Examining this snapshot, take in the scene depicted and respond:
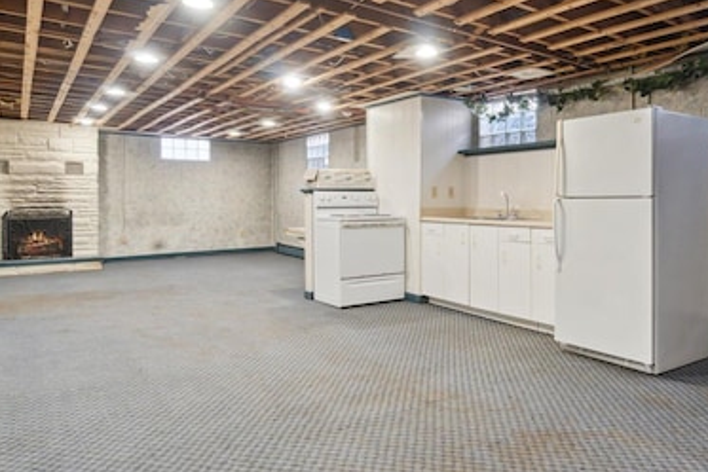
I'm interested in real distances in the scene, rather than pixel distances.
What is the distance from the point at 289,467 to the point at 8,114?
851 centimetres

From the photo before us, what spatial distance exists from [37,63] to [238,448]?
182 inches

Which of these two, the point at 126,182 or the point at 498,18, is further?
the point at 126,182

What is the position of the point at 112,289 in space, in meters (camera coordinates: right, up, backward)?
(-3.05, -0.67, -7.69)

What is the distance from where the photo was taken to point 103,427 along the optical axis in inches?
121

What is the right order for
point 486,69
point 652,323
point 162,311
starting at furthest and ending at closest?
1. point 162,311
2. point 486,69
3. point 652,323

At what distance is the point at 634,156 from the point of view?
3451 mm

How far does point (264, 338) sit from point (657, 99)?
4.05m

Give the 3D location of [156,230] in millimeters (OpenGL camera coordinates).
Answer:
(-3649, 146, -11066)

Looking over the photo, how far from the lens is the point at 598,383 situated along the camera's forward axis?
10.9 ft

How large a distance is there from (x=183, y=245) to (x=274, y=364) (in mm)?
7850

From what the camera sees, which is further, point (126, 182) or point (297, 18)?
point (126, 182)

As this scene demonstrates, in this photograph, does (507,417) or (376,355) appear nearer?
(507,417)

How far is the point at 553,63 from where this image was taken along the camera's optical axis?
4639mm

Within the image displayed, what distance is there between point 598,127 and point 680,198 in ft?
2.52

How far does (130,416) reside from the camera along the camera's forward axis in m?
3.21

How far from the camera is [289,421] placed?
2.99m

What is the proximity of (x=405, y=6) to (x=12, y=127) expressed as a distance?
8.00m

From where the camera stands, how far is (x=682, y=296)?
3.56m

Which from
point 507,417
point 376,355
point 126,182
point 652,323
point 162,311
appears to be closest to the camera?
point 507,417

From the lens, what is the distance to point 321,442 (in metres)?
2.71

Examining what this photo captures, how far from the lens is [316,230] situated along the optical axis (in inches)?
251

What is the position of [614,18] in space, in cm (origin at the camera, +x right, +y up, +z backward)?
(189, 159, -358)
